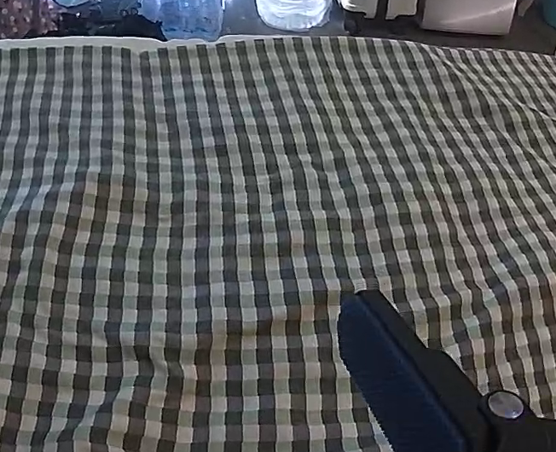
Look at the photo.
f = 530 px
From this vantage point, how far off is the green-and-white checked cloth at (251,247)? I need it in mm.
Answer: 357 mm.
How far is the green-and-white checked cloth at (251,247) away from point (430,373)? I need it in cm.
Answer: approx 27.5 cm
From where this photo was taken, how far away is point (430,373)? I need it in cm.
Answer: Somewhere near 8.6 cm.
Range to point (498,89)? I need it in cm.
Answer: It's 48.3 cm away.
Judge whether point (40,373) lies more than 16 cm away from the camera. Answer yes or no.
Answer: Yes
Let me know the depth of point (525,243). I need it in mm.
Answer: Approximately 371 mm.
